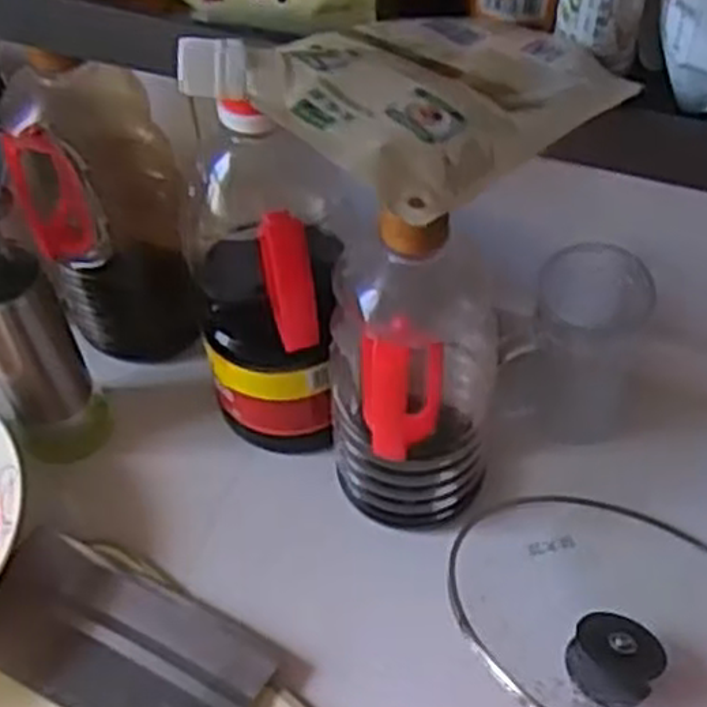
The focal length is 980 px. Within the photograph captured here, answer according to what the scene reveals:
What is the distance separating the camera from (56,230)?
663 millimetres

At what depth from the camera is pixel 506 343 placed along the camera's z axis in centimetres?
63.8

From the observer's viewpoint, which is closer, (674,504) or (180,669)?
(180,669)

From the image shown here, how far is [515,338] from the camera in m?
0.639

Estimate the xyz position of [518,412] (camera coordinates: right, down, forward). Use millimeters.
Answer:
(116, 41, 678)

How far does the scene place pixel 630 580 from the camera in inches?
23.92

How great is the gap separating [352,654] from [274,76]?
0.373m

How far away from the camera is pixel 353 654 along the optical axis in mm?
600

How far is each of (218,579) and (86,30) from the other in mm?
329

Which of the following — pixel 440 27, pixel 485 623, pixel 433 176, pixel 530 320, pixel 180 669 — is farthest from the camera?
pixel 530 320

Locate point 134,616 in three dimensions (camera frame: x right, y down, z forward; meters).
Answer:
(-0.136, 0.163, 0.608)

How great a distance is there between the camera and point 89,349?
0.735 meters

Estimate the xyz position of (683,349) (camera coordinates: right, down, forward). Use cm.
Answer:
(23.4, -0.3, 68.1)

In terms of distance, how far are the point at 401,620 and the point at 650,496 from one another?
19.8cm

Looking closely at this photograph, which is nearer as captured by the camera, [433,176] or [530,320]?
[433,176]

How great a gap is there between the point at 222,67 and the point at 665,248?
394mm

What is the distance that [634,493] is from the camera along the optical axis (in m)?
0.667

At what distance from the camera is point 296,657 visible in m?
0.594

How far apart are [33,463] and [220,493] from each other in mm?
127

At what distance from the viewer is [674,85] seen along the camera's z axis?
451mm

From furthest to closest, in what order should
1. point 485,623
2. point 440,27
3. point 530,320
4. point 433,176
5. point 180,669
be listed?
point 530,320, point 180,669, point 485,623, point 440,27, point 433,176

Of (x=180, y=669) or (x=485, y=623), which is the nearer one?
(x=485, y=623)

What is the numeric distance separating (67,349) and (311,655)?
249 millimetres
